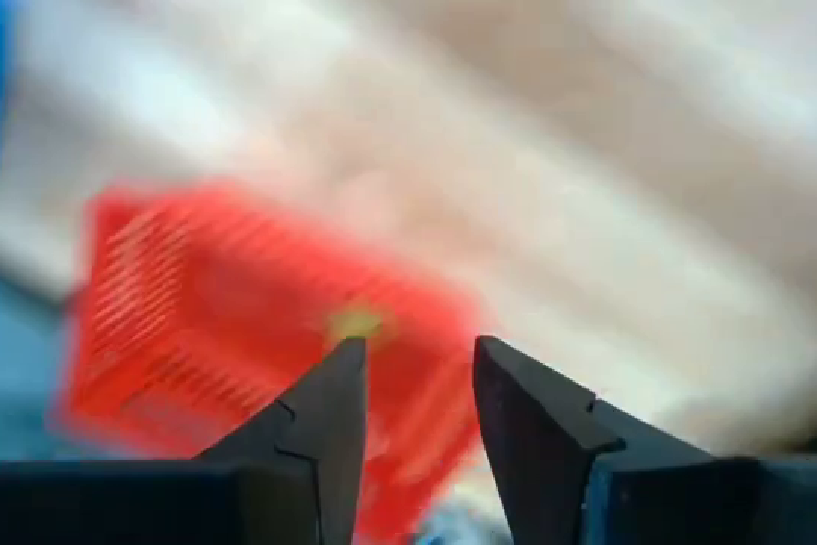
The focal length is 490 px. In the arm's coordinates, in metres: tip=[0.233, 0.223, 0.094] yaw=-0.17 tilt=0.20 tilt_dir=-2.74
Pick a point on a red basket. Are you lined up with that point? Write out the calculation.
Red basket: at (230, 289)
Where the gripper would land: (448, 204)
Gap right in the image ≈ -0.098 m
Gap up in the image ≈ -0.045 m
Image right, in the arm's axes = (cos(yaw), sin(yaw)) = (cos(-0.17), sin(-0.17)) = (0.986, -0.169)
Image up, in the arm's axes = (-sin(yaw), cos(yaw)) = (0.169, 0.986)
Move = gap right × image right + gap up × image up = -0.098 × (0.986, -0.169) + (-0.045) × (0.169, 0.986) = (-0.104, -0.028) m
Goal = tip + move = (0.233, 0.223) + (-0.104, -0.028) = (0.129, 0.195) m
Length of the move = √((-0.104)² + (-0.028)²) = 0.108 m
Lined up (within 0.02 m)? 0.108 ≥ 0.02, so no
